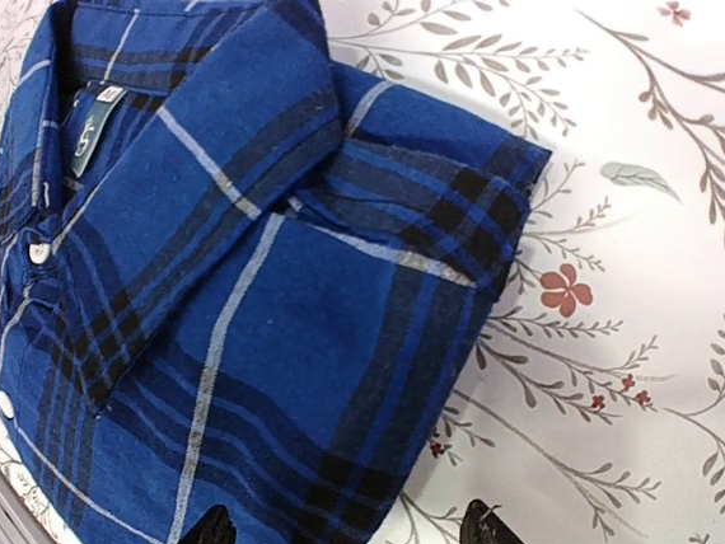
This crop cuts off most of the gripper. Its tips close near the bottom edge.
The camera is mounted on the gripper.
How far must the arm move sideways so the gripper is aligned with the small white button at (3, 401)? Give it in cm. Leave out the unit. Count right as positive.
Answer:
-14.7
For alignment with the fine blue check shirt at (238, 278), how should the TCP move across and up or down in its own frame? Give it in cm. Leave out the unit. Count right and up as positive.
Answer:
-2.5, 5.0
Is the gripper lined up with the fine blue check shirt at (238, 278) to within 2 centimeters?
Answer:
No
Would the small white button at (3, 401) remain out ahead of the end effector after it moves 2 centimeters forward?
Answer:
Yes
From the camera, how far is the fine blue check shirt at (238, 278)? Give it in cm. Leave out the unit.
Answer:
10.0
